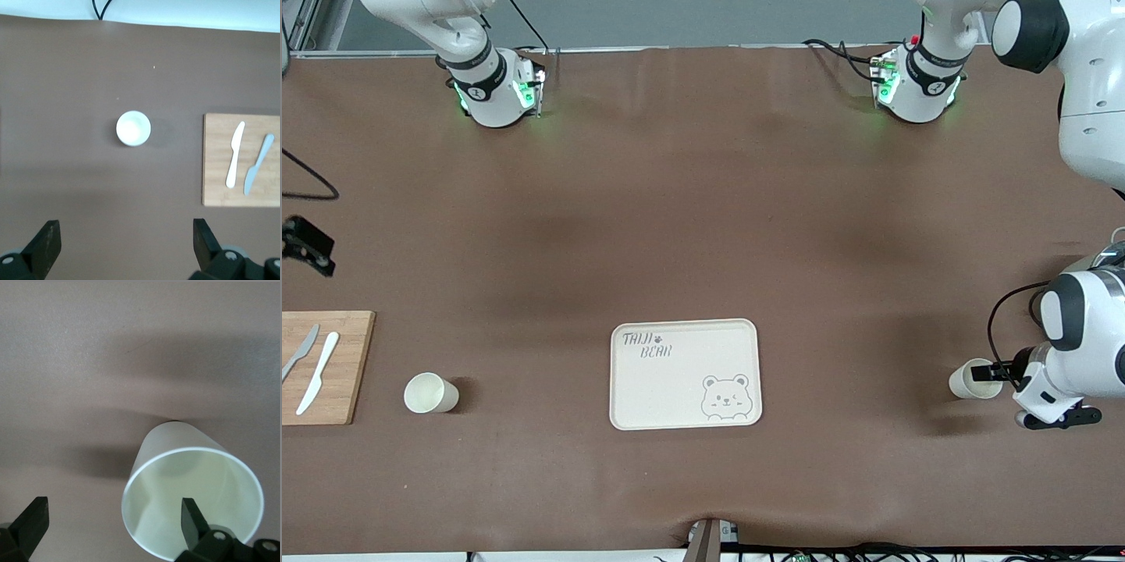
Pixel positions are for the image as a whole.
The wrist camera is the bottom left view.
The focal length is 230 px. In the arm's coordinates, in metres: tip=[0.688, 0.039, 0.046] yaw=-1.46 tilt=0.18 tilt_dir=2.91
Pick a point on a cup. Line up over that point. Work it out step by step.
Cup: pixel (173, 451)
Going straight down, the gripper lands at: (121, 475)
Offset right in the picture ~ 0.037 m
Offset up in the picture ~ 0.059 m
Picture right, in the arm's axes = (cos(yaw), sin(yaw)) = (cos(-1.46), sin(-1.46)) = (0.111, -0.994)
Picture up, in the arm's axes = (-sin(yaw), cos(yaw)) = (0.994, 0.111)
Move = offset right * picture right + offset up * picture up = 0.037 * (0.111, -0.994) + 0.059 * (0.994, 0.111) = (0.063, -0.030) m
Goal = tip + move = (0.688, 0.039) + (0.063, -0.030) = (0.751, 0.009) m
Length of the move = sqrt(0.063**2 + (-0.030)**2) = 0.070 m
Lined up before the move (within 0.02 m)? 0.070 >= 0.02, so no
